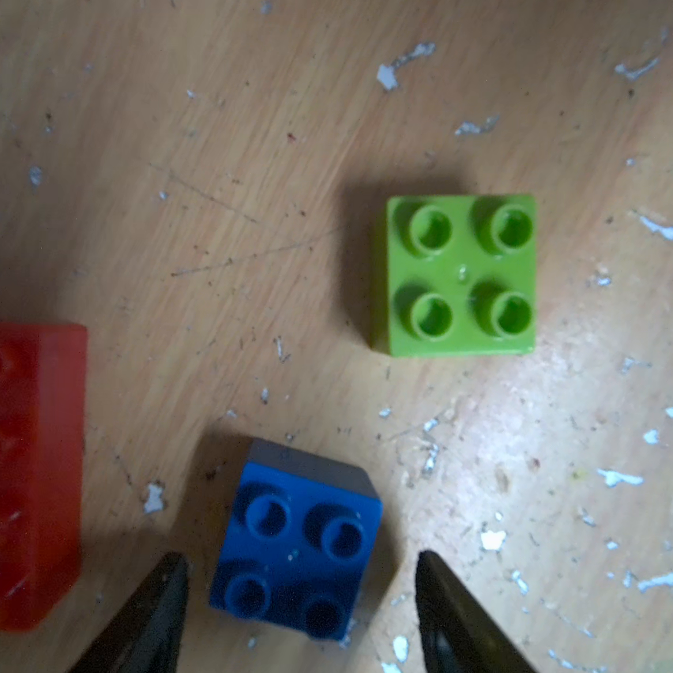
### Say how far the tool tip is from the lime green brick near 454,279. In centimetres, please. A rough figure will do. Number only.
7

### Please tell me if, in the camera image, the end effector must shift up or down to be aimed at the blue brick near 307,508.
up

